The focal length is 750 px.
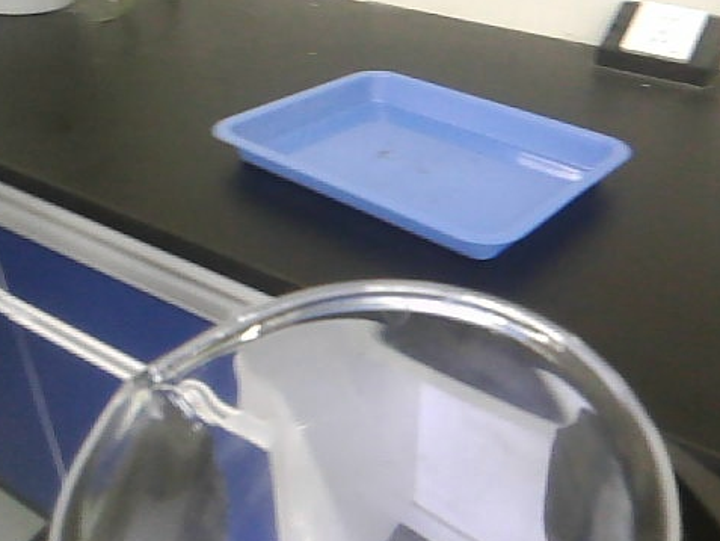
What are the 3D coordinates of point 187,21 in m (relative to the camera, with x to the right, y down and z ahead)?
(-0.250, -0.362, 1.106)

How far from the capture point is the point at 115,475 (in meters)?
0.105

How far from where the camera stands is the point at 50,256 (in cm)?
78.6

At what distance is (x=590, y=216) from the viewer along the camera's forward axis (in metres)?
0.647

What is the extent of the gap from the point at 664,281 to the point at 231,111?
496 mm

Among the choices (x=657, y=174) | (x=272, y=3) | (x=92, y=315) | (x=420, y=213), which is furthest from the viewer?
(x=272, y=3)

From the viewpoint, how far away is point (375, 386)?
12.1 cm

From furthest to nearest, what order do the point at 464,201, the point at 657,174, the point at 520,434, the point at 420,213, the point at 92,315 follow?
the point at 92,315 → the point at 657,174 → the point at 464,201 → the point at 420,213 → the point at 520,434

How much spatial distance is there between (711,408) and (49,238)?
62.2 cm

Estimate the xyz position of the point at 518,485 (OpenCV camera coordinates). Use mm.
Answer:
(26, 35, 120)

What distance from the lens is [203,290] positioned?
649 mm

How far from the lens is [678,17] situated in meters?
0.983

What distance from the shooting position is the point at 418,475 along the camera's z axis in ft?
0.418

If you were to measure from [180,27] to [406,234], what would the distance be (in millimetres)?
640

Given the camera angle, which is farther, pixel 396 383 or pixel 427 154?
pixel 427 154

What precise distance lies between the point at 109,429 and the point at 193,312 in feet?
1.924

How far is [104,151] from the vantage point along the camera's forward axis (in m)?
0.737

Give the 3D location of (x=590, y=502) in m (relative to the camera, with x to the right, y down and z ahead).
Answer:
(0.033, 0.033, 0.105)

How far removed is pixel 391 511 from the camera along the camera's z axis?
12.4 centimetres

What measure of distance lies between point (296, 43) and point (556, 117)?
393 mm

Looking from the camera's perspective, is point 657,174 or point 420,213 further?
point 657,174

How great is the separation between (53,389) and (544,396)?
93.0 cm
